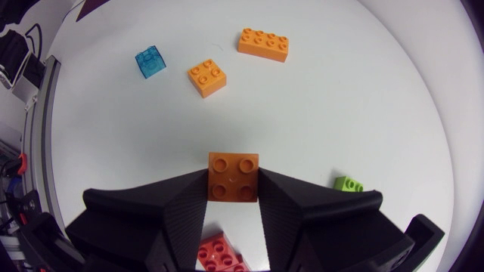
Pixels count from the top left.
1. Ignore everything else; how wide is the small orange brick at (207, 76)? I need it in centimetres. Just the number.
3.1
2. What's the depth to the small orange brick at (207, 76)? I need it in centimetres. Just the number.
17.2
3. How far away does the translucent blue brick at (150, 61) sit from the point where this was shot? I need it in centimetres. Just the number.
18.2
